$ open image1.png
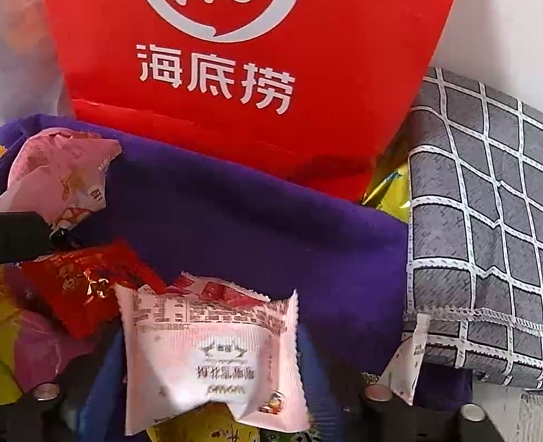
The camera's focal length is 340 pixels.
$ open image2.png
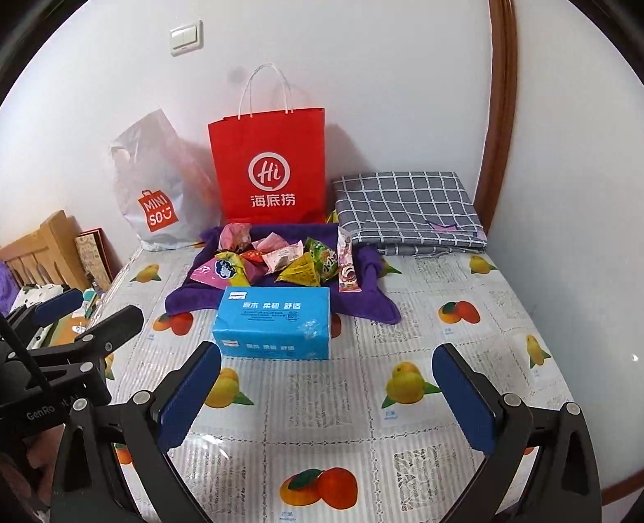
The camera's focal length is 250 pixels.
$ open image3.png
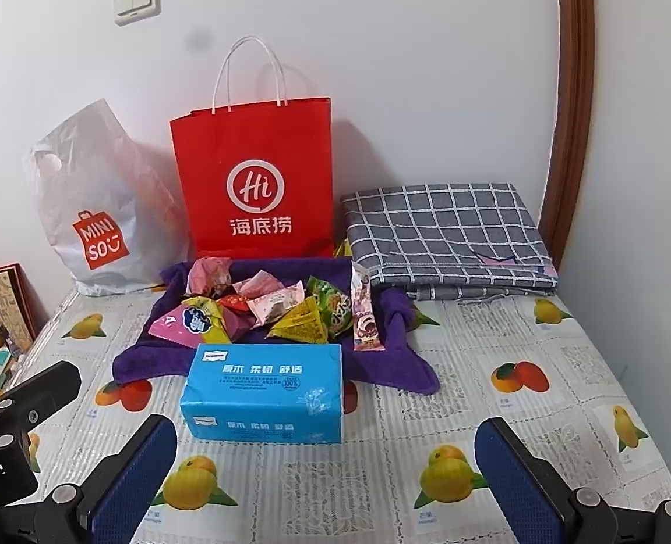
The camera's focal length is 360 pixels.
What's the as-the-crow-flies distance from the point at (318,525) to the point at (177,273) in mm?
Roughly 430 millimeters
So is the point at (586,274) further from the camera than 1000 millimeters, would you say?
No
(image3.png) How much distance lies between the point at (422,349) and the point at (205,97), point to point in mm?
Roughly 540 millimeters
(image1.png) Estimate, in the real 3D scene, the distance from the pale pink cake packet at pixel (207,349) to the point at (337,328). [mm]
Roughly 112 millimeters
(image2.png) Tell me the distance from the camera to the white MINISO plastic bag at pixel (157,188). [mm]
Roughly 439 millimeters
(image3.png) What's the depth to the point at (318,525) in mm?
Roughly 248 millimeters
